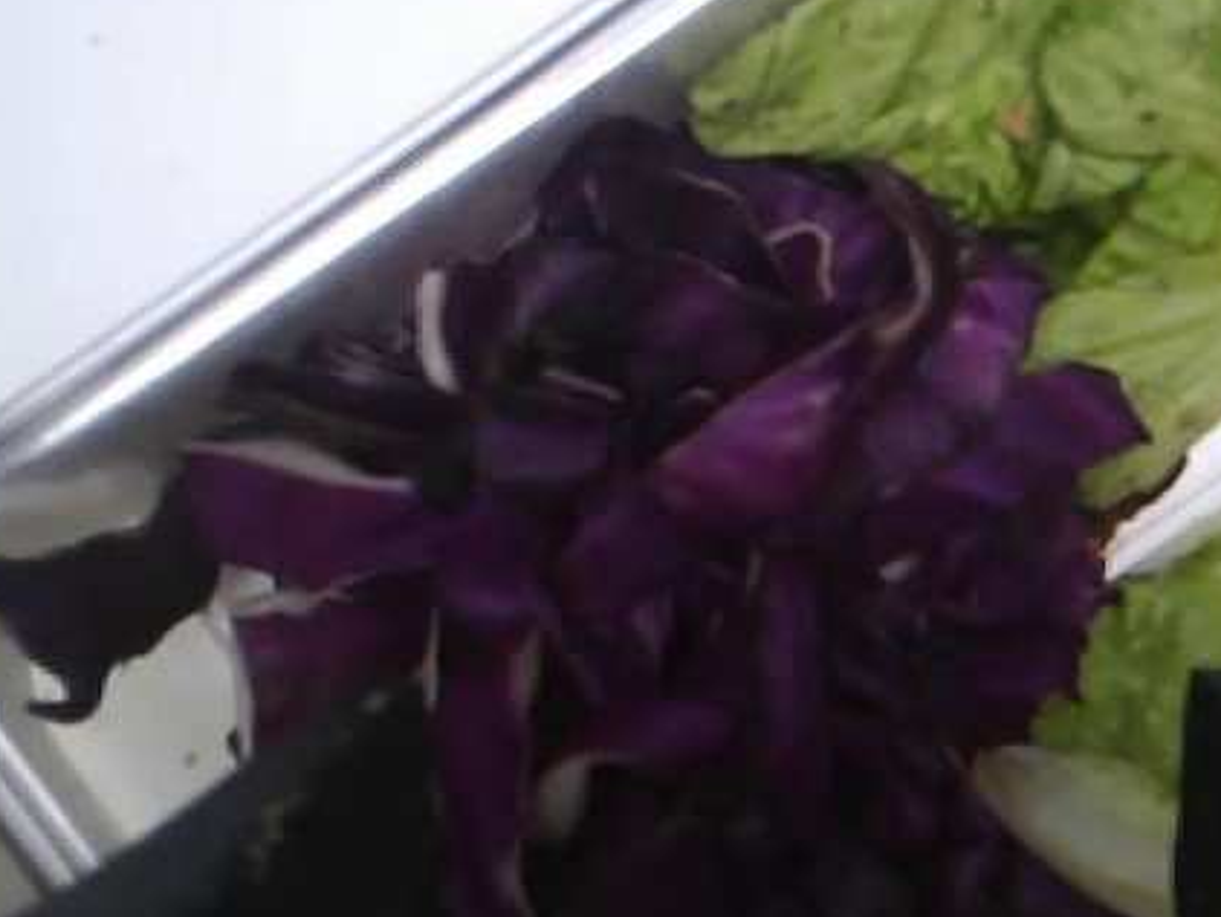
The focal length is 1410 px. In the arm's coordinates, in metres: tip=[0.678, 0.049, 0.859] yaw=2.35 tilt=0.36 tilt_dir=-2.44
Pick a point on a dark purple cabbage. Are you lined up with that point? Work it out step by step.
Dark purple cabbage: pixel (765, 689)
Going straight down, the gripper lands at: (791, 686)
Offset right in the image ~ -0.003 m
Offset up in the image ~ 0.000 m
Image right, in the arm's axes = (cos(yaw), sin(yaw)) = (cos(2.35), sin(2.35)) = (-0.703, 0.711)
Image up, in the arm's axes = (-sin(yaw), cos(yaw)) = (-0.711, -0.703)
Move = offset right * image right + offset up * image up = -0.003 * (-0.703, 0.711) + 0.000 * (-0.711, -0.703) = (0.002, -0.002) m
New position = tip + move = (0.678, 0.049) + (0.002, -0.002) = (0.680, 0.047) m
Distance to move = sqrt(0.002**2 + (-0.002)**2) = 0.003 m
Lined up (within 0.02 m)? 0.003 < 0.02, so yes
